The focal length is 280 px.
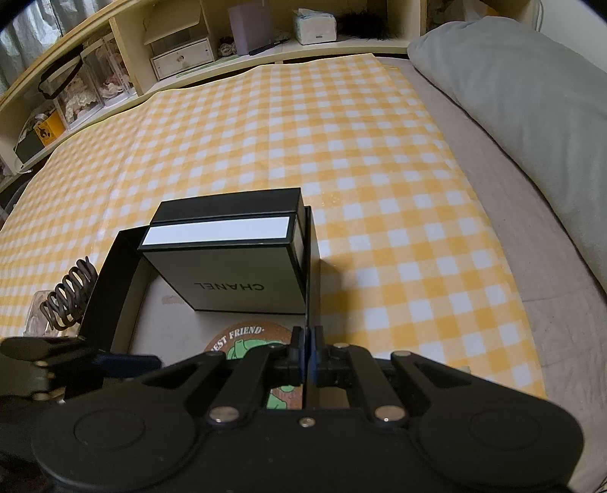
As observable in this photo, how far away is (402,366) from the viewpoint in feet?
0.264

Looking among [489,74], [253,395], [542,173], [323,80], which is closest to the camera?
[253,395]

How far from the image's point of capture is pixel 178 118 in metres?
0.445

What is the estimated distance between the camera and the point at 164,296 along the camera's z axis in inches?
10.08

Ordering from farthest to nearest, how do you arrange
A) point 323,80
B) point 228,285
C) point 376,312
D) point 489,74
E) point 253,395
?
point 323,80, point 489,74, point 376,312, point 228,285, point 253,395

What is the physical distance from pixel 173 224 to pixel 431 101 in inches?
17.30

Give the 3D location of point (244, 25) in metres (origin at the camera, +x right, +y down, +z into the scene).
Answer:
(-0.152, -0.558, 0.475)

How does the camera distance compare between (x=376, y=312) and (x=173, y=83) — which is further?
(x=173, y=83)

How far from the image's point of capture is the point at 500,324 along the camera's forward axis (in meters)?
0.198

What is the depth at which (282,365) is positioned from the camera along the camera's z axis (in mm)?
92

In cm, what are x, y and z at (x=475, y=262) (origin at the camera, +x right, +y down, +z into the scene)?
(15.7, -0.1, 23.4)

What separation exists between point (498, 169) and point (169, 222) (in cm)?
38.4

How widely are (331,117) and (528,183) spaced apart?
11.70 inches

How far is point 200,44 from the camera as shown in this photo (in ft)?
1.677

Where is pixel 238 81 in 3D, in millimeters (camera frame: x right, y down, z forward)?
(-144, -372, 478)

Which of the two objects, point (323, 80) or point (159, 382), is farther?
point (323, 80)

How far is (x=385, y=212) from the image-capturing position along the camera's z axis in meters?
0.276

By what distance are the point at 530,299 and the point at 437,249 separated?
109mm

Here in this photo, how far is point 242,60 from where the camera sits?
50.9 cm

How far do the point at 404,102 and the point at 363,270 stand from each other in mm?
317

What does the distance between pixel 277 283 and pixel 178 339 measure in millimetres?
119

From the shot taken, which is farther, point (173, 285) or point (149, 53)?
point (149, 53)

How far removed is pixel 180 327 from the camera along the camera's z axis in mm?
236
